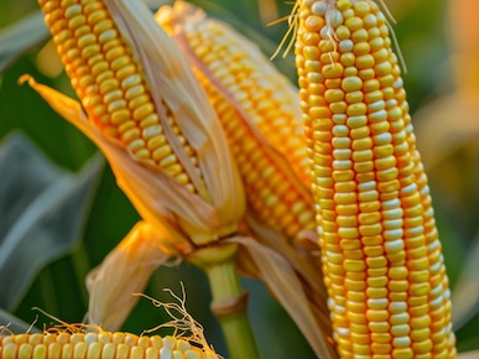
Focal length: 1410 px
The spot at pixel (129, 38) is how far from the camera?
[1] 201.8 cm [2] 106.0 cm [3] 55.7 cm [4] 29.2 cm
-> 3
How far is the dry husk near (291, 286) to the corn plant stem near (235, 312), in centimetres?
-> 2.6 cm
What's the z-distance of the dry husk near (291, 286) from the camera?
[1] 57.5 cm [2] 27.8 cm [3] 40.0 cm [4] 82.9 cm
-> 1
